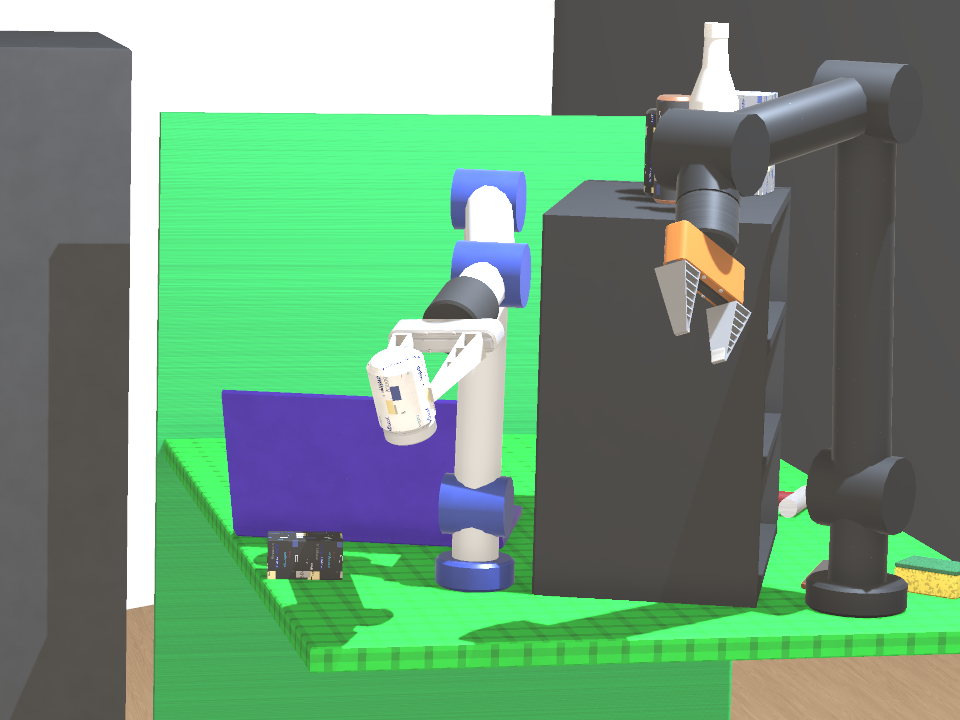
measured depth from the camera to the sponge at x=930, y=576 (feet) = 13.1
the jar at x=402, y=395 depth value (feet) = 11.4
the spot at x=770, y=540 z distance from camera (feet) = 13.9
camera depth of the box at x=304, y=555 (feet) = 13.1
